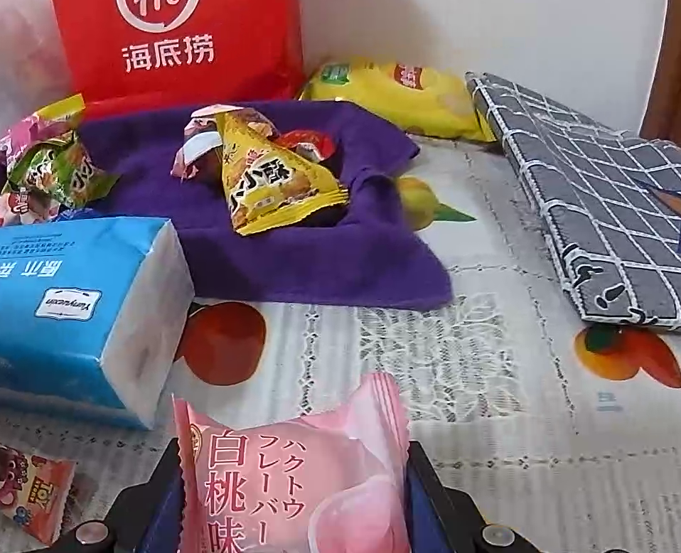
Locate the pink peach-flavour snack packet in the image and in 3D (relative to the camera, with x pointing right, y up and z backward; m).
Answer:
(287,487), at (-0.011, -0.046, -0.088)

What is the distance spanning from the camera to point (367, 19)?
1.411 ft

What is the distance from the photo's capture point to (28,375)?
0.137m

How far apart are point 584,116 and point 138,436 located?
58.0 cm

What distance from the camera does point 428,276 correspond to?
23.3 centimetres

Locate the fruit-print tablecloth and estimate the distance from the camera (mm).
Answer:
[571, 494], 149 mm

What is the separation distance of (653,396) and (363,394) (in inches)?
7.22

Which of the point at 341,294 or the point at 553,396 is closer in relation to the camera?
the point at 553,396

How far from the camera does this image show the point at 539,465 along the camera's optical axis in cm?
16.0

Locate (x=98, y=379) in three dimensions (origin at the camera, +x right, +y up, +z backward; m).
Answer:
(-0.084, -0.034, -0.134)

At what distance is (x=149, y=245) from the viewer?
0.567ft

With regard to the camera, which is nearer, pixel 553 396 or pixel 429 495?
pixel 429 495

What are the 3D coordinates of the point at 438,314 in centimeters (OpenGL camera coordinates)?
(5.2, -1.9, -22.6)

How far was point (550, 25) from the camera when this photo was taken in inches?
16.22

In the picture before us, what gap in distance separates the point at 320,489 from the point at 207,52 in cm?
37.2

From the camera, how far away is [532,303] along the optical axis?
23.1 cm

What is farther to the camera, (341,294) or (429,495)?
(341,294)

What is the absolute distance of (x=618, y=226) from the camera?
0.264 metres

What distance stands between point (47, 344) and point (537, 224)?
0.304 meters
